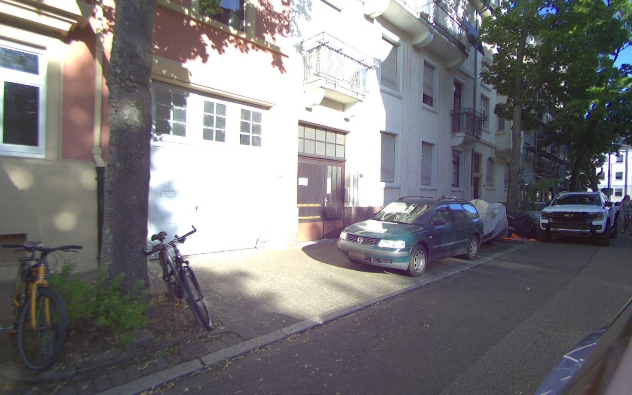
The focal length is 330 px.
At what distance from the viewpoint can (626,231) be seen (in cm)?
1535

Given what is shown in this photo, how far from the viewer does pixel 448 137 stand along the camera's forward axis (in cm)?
1538

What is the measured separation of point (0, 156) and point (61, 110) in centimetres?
106

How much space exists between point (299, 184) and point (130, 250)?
4648 mm

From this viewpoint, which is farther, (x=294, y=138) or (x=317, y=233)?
(x=317, y=233)

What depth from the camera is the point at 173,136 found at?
7046 mm

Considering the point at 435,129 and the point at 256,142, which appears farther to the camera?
the point at 435,129

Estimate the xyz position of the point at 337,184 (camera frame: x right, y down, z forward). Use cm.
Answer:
(85, -30, 1060)

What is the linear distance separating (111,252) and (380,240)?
482 centimetres

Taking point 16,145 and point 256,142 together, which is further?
point 256,142

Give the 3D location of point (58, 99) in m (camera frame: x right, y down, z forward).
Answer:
(-4.13, -1.47, 5.32)

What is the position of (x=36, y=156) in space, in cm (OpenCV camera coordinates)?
(-441, -57, 523)

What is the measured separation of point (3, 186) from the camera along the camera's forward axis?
4.89m

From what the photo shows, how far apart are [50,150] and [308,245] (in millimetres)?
5773

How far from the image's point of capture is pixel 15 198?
4.98 meters

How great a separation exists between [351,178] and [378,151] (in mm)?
1677

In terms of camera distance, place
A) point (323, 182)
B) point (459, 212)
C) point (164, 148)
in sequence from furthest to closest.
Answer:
1. point (323, 182)
2. point (459, 212)
3. point (164, 148)

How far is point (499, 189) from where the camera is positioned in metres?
20.7

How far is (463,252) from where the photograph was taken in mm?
8036

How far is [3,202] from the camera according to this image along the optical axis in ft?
16.1

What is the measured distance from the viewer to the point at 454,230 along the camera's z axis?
720 centimetres

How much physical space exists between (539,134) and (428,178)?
45.4 feet

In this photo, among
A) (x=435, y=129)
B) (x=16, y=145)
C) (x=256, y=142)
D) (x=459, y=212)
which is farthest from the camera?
(x=435, y=129)
